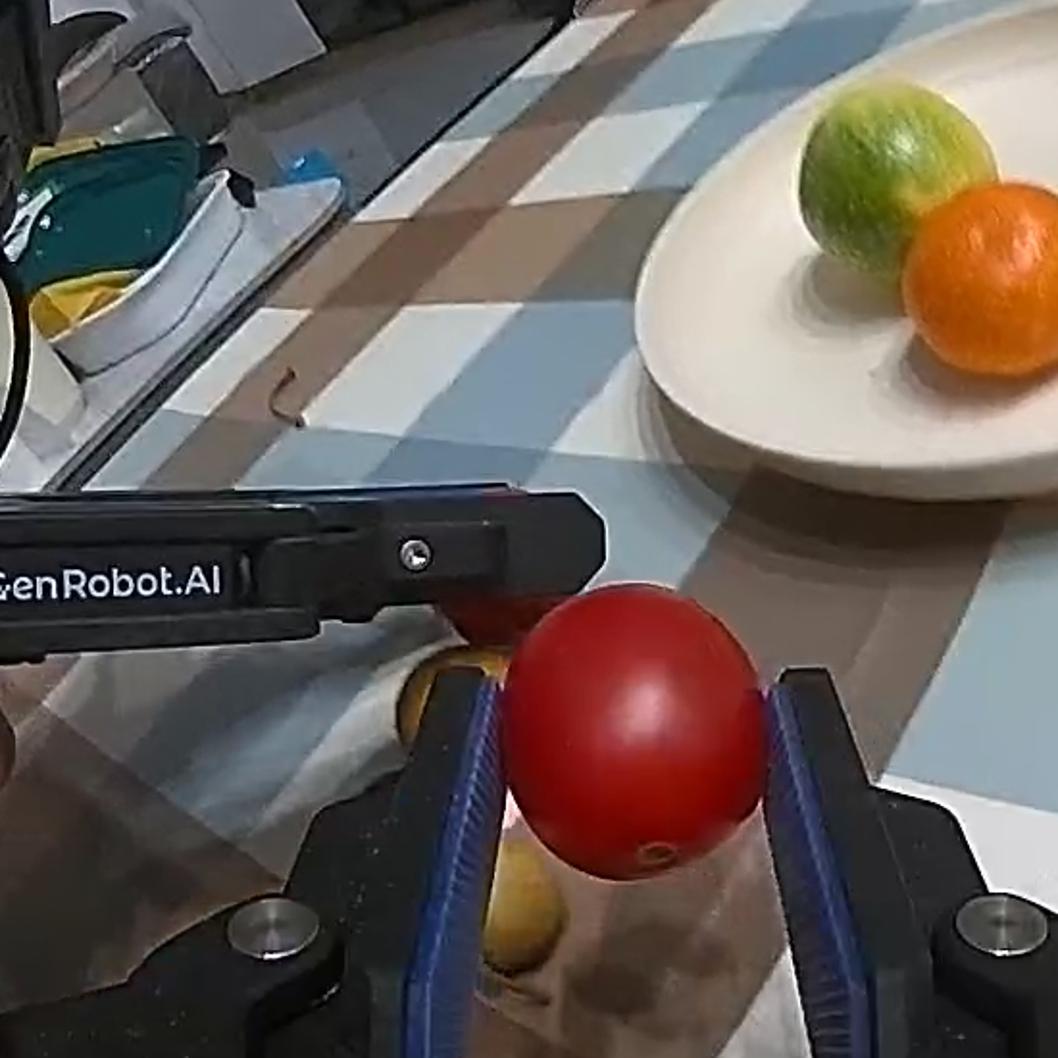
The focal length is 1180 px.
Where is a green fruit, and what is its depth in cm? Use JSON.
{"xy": [887, 149], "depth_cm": 25.5}
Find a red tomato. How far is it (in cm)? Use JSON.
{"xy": [631, 714], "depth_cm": 11.2}
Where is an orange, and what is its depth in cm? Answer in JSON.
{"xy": [995, 262], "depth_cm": 22.5}
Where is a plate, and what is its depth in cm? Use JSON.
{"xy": [781, 349], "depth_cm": 29.2}
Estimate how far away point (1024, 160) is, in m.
0.304
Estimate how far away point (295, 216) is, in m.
0.932
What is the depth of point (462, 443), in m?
0.336
